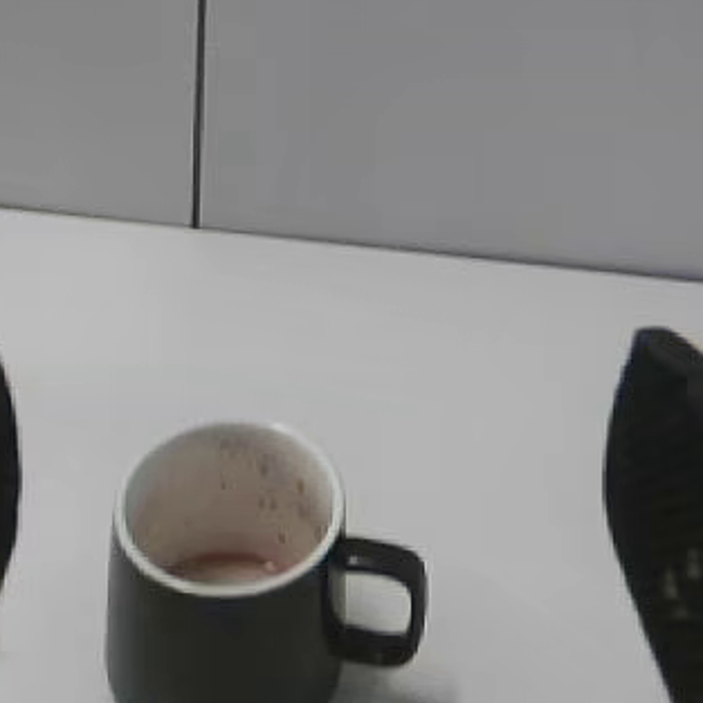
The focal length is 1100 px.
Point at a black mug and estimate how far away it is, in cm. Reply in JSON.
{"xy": [230, 636], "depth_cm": 35.4}
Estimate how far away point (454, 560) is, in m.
0.473
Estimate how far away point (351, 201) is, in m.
0.649
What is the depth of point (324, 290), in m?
0.622
